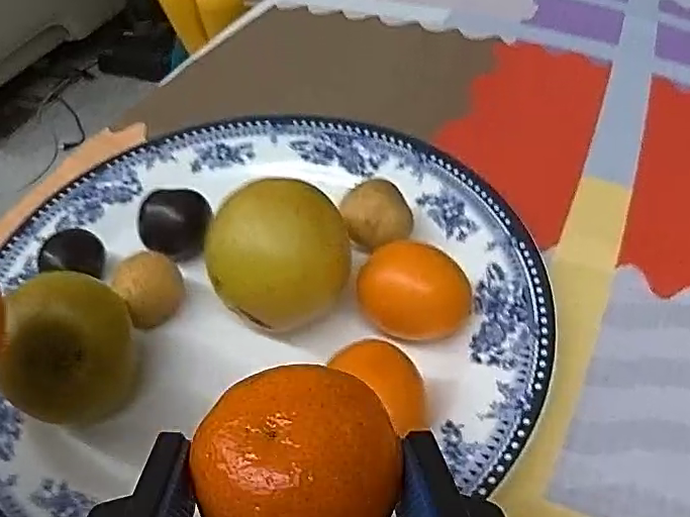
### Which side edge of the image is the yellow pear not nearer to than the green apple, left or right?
left

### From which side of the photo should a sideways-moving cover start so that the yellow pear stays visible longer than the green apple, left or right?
left

